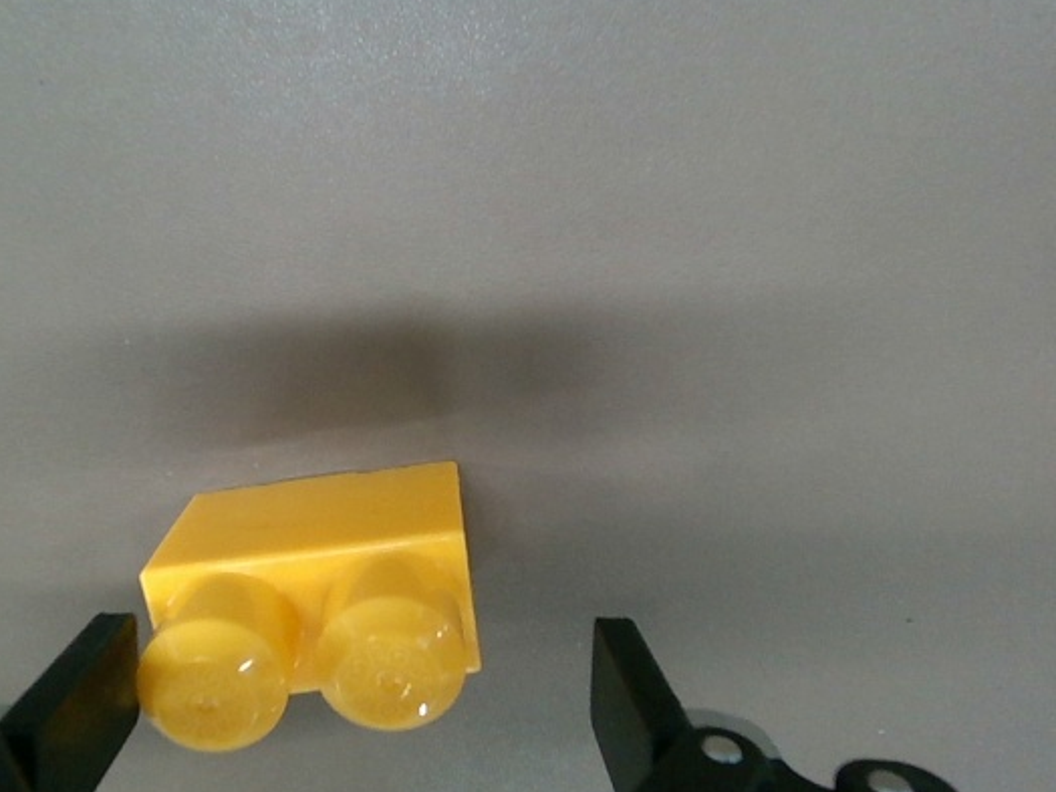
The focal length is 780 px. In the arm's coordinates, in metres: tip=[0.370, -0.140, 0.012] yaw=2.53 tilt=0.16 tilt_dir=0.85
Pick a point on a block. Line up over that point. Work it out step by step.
Block: at (323, 585)
Going straight down, the gripper lands at: (375, 580)
Offset right in the image ≈ -0.007 m
Offset up in the image ≈ 0.022 m
Image right, in the arm's axes = (cos(yaw), sin(yaw)) = (cos(2.53), sin(2.53)) = (-0.819, 0.574)
Image up, in the arm's axes = (-sin(yaw), cos(yaw)) = (-0.574, -0.819)
Move = offset right × image right + offset up × image up = -0.007 × (-0.819, 0.574) + 0.022 × (-0.574, -0.819) = (-0.007, -0.022) m
New position = tip + move = (0.370, -0.140) + (-0.007, -0.022) = (0.363, -0.162) m
Distance to move = √((-0.007)² + (-0.022)²) = 0.023 m
Already lined up (within 0.02 m)? 0.023 ≥ 0.02, so no
